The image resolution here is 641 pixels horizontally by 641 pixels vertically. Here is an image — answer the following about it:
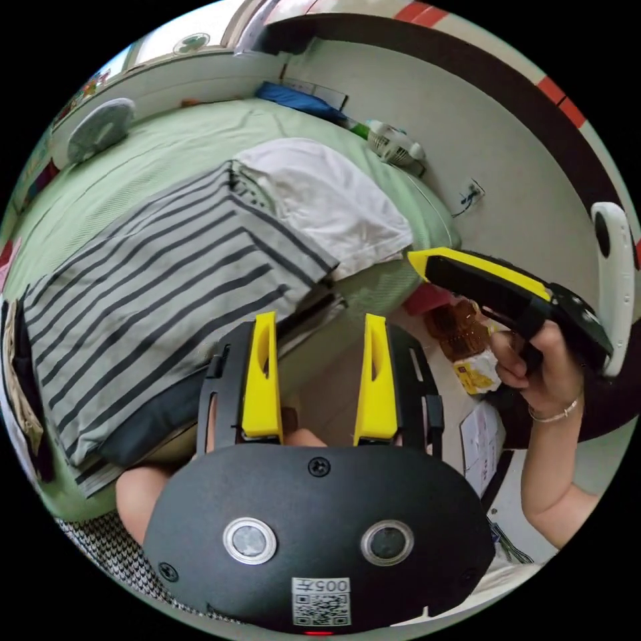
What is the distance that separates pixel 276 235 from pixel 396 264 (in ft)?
0.84

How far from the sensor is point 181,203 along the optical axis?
226mm

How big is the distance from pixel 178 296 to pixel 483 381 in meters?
1.43

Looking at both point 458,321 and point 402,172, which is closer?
point 402,172

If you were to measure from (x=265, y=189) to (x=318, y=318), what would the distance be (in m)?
0.23

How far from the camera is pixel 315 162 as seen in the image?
29.5 cm

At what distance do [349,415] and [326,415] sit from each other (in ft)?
0.33

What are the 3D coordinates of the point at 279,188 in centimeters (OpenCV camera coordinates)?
(-6.9, -21.8, 24.9)

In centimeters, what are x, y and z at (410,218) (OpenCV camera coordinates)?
(24.4, -29.3, 43.3)

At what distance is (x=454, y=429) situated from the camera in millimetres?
899

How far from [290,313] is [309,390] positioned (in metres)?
0.53

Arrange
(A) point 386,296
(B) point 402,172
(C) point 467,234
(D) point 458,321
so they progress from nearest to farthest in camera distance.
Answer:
1. (A) point 386,296
2. (B) point 402,172
3. (C) point 467,234
4. (D) point 458,321

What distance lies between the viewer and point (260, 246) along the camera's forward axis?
0.24 m

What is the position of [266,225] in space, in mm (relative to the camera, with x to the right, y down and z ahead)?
(-82, -146, 246)

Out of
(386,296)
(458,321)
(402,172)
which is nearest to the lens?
(386,296)

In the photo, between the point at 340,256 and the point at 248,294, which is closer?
the point at 248,294

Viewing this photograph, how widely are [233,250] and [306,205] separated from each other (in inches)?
5.36

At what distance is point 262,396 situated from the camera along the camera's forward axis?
0.234ft

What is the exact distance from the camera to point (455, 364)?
101.4cm

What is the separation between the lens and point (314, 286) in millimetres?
248

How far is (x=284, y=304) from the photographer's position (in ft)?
0.76

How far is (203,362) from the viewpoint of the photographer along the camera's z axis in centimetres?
18.5
